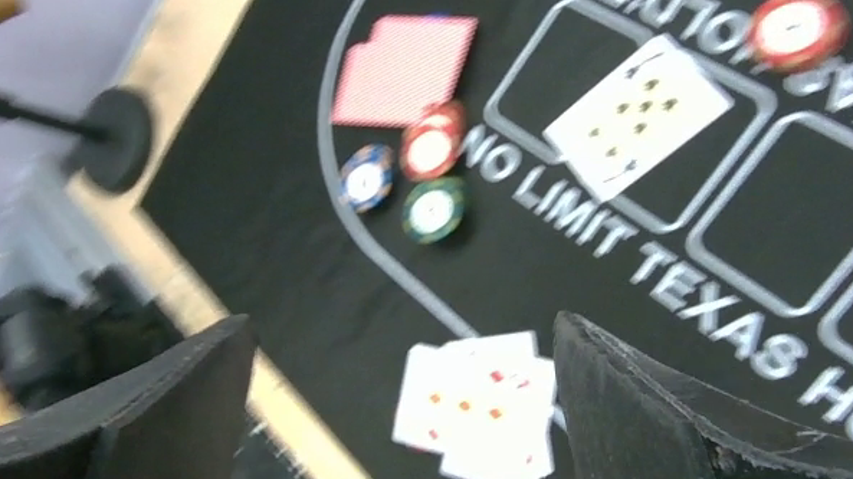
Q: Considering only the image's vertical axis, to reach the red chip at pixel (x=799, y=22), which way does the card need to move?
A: Up.
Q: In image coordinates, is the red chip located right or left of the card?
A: Right.
